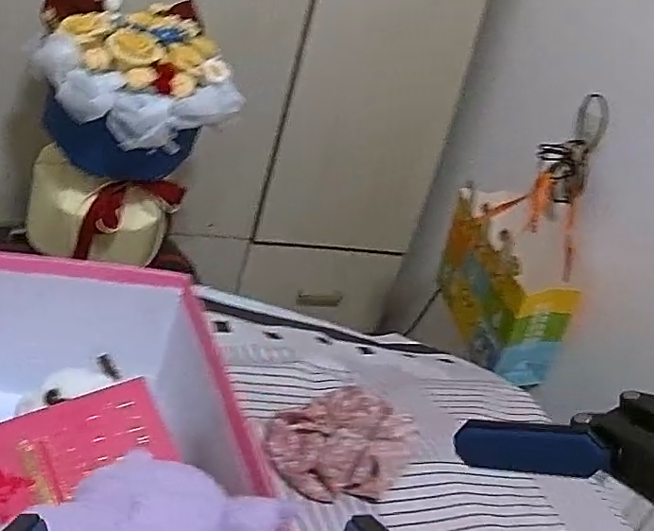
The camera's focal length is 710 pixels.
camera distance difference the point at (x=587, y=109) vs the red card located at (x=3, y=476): 739 mm
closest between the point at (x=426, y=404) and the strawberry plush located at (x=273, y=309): No strawberry plush in this image
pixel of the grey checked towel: Can't see any grey checked towel
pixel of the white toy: (x=69, y=386)
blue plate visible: 0
